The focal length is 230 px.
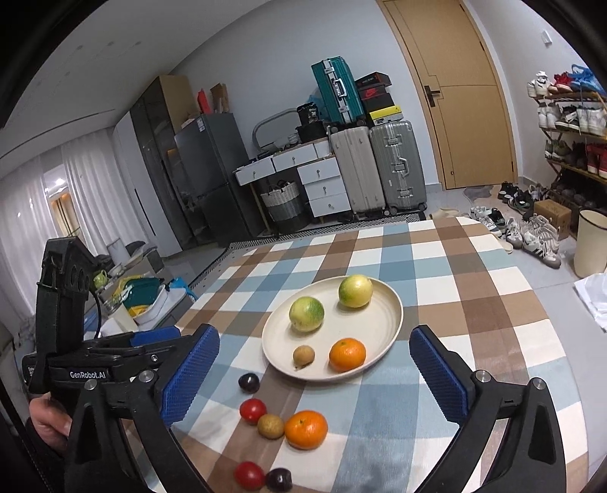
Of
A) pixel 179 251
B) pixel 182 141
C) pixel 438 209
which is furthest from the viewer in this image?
pixel 179 251

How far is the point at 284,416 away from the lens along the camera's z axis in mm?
219

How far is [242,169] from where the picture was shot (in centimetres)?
200.6

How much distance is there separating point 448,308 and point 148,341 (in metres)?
0.375

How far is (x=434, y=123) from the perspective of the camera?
1738 millimetres

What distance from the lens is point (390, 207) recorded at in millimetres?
1837

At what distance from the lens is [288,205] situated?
2.110m

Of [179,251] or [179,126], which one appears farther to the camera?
[179,251]

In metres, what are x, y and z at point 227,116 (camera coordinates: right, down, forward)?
(-0.971, -1.628, 2.083)

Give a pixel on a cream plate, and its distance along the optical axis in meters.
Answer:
(390,322), 0.291 meters

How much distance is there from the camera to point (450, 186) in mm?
2020

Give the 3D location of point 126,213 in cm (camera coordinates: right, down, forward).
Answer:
(-298.1, -78.5, 273.4)

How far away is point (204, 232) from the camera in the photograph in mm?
2756

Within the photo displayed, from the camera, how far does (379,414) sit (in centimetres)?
19.1

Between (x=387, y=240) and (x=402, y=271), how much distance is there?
0.449 ft

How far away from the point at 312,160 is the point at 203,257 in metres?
1.728

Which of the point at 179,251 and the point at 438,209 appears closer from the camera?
the point at 438,209

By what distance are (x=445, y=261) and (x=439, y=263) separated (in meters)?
0.015
